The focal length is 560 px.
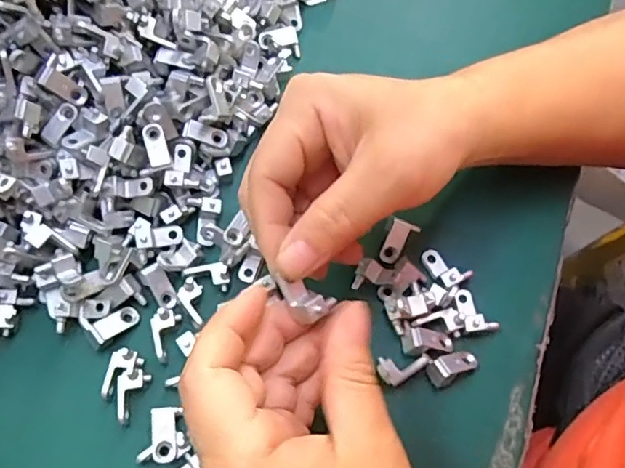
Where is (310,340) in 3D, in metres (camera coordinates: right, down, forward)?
(-0.001, 0.043, 0.224)

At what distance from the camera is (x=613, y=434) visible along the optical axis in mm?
239

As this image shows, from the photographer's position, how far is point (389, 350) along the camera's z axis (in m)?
0.267

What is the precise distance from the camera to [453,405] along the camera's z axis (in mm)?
260

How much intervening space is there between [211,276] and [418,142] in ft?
0.404

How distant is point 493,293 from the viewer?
0.281 meters

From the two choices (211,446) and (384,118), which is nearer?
(211,446)

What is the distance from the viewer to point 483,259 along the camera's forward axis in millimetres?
287

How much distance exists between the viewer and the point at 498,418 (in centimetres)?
26.0

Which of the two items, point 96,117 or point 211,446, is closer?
point 211,446

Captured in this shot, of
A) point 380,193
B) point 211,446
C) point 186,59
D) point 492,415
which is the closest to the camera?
point 211,446

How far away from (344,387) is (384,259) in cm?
10.5

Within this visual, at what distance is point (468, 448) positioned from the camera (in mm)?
254

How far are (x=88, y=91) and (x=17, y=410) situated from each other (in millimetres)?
156

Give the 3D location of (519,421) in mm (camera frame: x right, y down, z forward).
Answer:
(96, 88, 259)

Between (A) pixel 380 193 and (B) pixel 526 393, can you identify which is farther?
(B) pixel 526 393

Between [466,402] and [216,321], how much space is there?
0.447 ft

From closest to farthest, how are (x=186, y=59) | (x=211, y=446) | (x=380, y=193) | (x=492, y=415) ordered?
(x=211, y=446) → (x=380, y=193) → (x=492, y=415) → (x=186, y=59)

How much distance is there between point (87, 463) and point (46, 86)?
0.177 m

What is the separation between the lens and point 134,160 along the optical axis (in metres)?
0.277

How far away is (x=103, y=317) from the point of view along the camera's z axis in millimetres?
262

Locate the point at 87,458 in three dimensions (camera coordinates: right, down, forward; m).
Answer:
(-0.102, 0.101, 0.251)

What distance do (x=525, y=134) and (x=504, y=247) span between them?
66 mm
